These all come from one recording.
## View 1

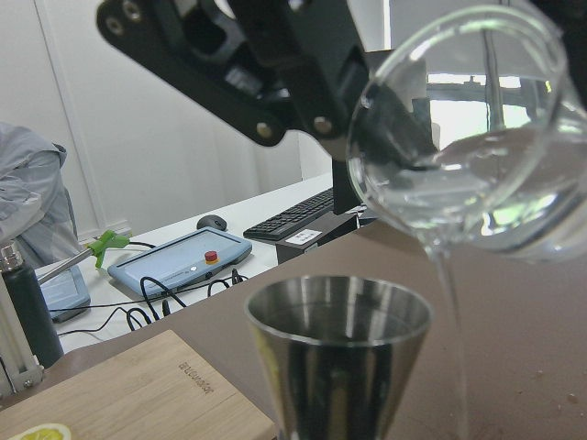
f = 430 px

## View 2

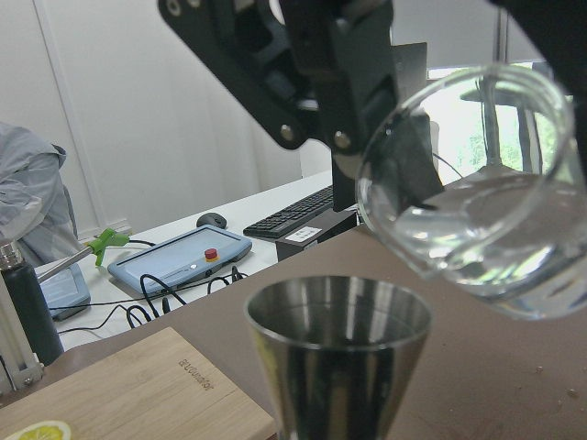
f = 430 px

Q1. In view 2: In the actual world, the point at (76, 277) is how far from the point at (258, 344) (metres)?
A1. 1.007 meters.

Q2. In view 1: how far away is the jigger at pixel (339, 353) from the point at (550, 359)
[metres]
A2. 0.494 meters.

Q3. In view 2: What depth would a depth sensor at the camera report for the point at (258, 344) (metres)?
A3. 0.105 meters.

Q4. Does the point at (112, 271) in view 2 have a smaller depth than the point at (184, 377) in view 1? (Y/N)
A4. N.

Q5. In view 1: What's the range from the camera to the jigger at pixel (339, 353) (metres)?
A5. 0.088 meters.

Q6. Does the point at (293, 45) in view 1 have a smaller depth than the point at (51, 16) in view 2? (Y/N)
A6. Y.

